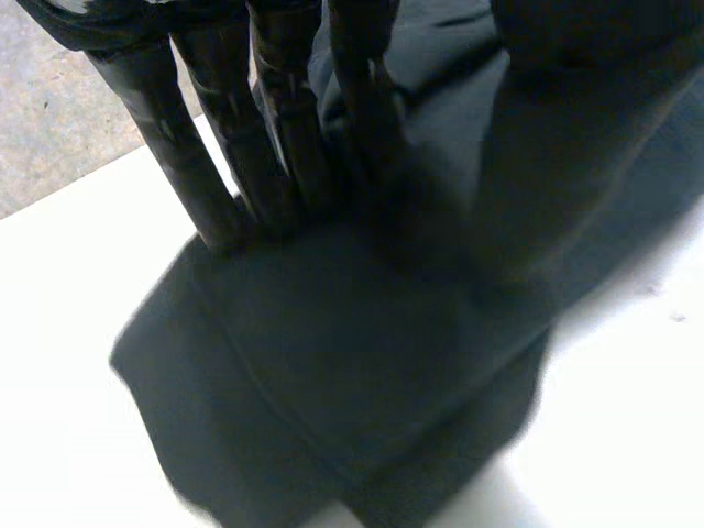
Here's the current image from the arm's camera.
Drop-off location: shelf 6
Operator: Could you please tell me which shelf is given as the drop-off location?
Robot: Shelf 6
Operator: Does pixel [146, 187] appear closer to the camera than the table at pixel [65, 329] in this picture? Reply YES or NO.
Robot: NO
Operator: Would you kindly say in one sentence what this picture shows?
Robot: A black robotic hand is touching a dark piece of fabric on a white surface.
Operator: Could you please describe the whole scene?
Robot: Black robotic fingers reach down from the top of the view onto a dark piece of fabric. The fabric lies on a bright white surface, and a patch of grey, speckled floor shows in the upper left corner. Parts of the picture are blurry.
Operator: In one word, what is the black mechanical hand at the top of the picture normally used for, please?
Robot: Grasping
